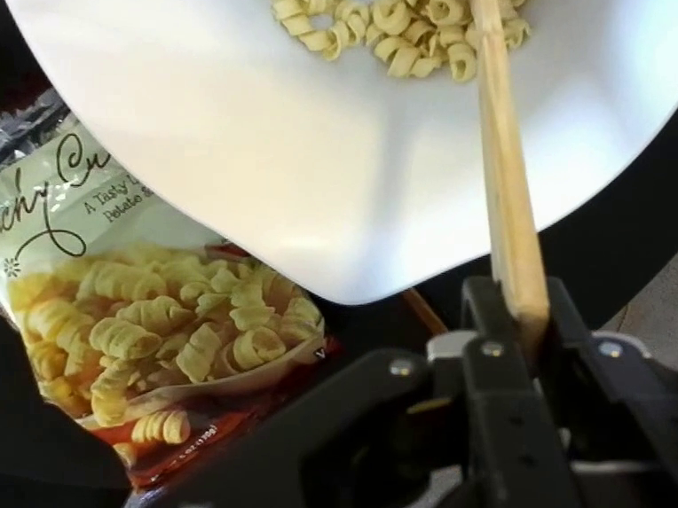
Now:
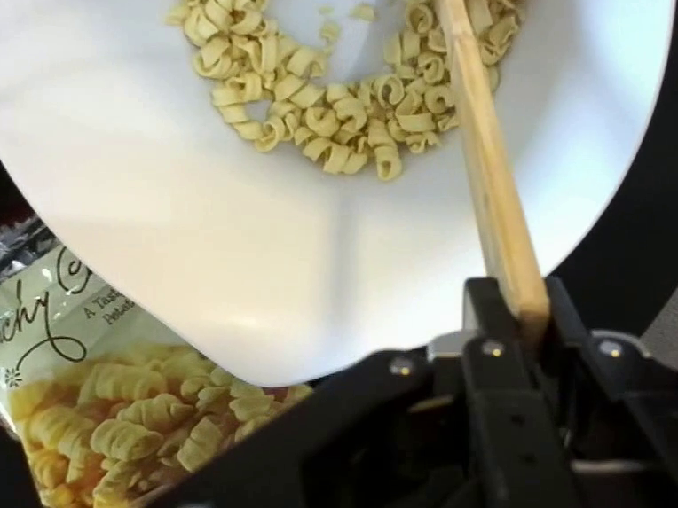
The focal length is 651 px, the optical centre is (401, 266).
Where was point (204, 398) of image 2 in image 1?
[203, 304]
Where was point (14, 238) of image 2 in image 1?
[16, 126]
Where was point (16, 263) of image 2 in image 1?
[18, 153]
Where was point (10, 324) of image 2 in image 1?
[9, 213]
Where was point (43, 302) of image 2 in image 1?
[42, 193]
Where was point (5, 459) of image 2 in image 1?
[4, 348]
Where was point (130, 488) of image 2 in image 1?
[129, 387]
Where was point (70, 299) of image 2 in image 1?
[69, 192]
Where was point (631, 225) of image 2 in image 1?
[656, 158]
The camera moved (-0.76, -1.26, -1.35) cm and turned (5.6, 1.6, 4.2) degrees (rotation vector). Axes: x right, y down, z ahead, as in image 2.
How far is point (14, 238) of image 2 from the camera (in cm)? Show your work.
Same point in image 1: (16, 126)
Lens distortion: small
Without the rotation = (16, 126) rotated by (-5.6, -1.6, -4.2) degrees = (-10, 219)
Disparity in x = -10 - 14 = -24 px
Pixels from centre = -10 - 401 = -411 px
Depth = (focal length · move right - pixels from centre · move ahead) / disparity = (651 · (-0.76) - (-411) · (-1.35)) / (-24) = (-494.76 - 554.85) / (-24) = -1049.61 / (-24) = 43.7 cm
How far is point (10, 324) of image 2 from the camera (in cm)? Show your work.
Same point in image 1: (9, 213)
Lens distortion: small
Without the rotation = (9, 213) rotated by (-5.6, -1.6, -4.2) degrees = (-16, 306)
Disparity in x = -16 - 10 = -26 px
Pixels from centre = -16 - 401 = -417 px
Depth = (focal length · move right - pixels from centre · move ahead) / disparity = (651 · (-0.76) - (-417) · (-1.35)) / (-26) = (-494.76 - 562.95) / (-26) = -1057.71 / (-26) = 40.7 cm
